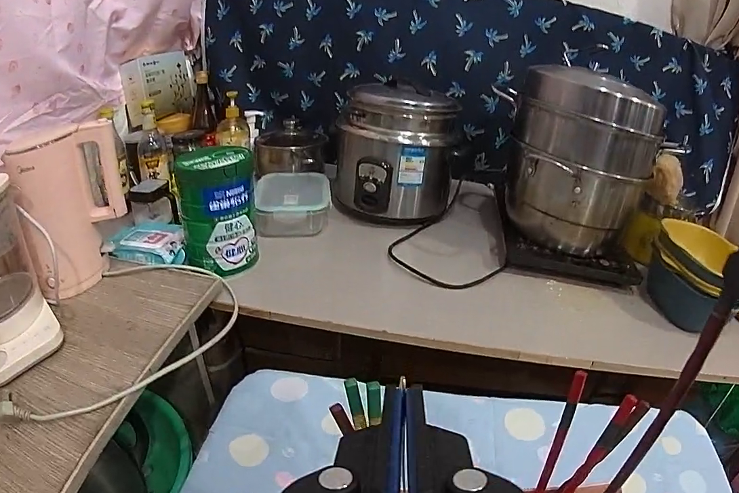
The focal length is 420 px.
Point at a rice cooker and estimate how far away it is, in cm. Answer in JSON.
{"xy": [396, 160], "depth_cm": 74.6}
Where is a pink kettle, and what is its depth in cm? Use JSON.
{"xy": [64, 213], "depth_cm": 44.1}
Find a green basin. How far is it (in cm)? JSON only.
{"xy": [131, 478], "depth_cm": 52.9}
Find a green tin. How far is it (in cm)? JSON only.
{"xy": [217, 213], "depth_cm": 56.6}
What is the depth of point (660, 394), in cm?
68.8
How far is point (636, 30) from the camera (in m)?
0.761
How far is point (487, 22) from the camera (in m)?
0.817
